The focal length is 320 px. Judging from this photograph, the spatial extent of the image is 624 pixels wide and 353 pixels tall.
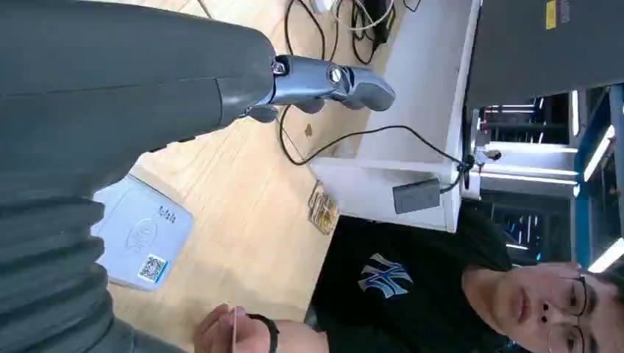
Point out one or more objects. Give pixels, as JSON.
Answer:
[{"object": "reader", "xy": [140, 239]}]

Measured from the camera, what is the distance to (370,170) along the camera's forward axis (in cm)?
57.1

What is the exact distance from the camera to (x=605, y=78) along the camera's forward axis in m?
0.361
